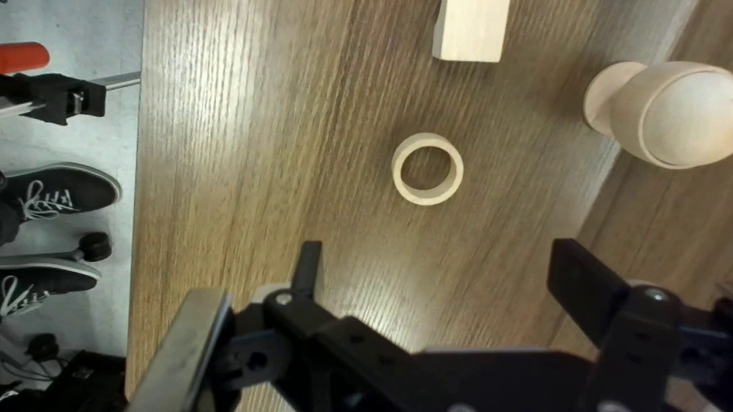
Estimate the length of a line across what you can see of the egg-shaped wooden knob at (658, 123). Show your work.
True span ~ 4.6 cm
Edges: (658, 64), (658, 165)
Span in pixels = 165 - 64 = 101 px
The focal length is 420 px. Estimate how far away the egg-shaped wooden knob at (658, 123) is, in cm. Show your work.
Depth = focal length * true span / span in pixels = 420 * 4.6 / 101 = 19.1 cm
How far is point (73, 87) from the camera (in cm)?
28.2
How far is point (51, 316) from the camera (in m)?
1.137
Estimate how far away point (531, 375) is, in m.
0.085
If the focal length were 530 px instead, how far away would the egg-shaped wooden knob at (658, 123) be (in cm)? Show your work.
Depth = focal length * true span / span in pixels = 530 * 4.6 / 101 = 24.1 cm
